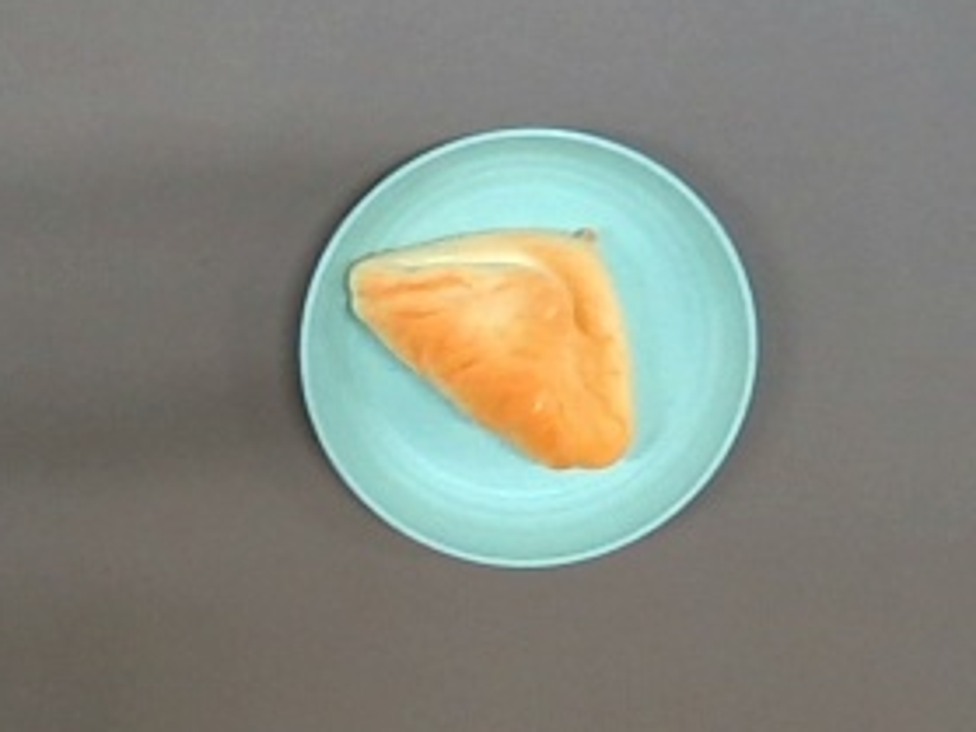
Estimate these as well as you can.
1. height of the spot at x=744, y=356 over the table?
1.6 cm
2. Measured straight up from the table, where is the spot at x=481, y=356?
4.0 cm
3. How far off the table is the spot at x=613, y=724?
0.0 cm
